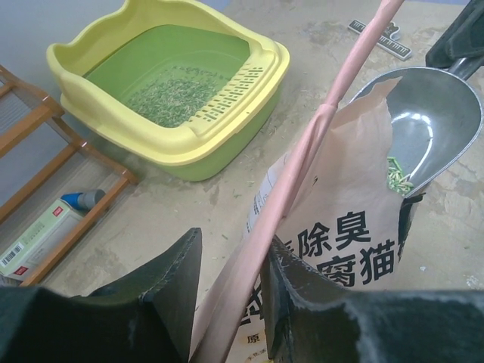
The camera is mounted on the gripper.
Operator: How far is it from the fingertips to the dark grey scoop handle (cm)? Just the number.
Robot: 20.2
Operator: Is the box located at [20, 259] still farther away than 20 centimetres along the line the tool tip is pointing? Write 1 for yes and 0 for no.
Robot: 0
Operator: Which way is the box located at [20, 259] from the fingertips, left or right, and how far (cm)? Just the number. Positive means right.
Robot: -28.6
